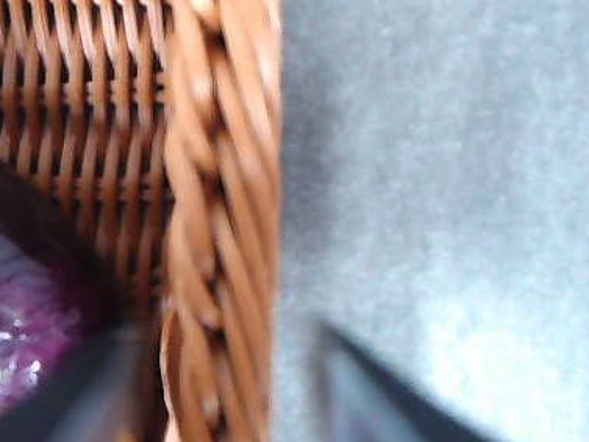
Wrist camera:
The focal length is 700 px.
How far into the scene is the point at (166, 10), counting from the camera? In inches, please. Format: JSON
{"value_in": 5.9}

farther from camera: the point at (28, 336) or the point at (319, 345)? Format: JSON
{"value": "point at (319, 345)"}

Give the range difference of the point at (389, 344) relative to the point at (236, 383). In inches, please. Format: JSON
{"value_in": 2.2}

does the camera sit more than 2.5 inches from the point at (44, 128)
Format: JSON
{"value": true}

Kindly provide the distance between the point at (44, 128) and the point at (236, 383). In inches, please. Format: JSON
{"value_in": 3.2}

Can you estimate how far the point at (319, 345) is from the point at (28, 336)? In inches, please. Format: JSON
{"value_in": 2.7}

